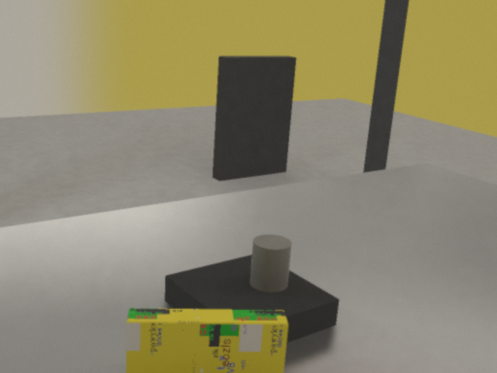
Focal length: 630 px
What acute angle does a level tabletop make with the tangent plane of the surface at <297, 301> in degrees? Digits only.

0

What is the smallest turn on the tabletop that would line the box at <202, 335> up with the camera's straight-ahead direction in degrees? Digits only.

83

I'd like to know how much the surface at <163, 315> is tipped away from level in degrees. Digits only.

0

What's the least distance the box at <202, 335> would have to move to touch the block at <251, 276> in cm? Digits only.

0.4

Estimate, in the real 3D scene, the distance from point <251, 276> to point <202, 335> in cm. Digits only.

11.2

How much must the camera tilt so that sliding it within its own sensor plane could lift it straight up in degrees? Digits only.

17

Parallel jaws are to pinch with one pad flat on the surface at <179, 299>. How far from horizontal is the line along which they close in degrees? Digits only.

0

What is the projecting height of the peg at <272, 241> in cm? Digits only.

4.0

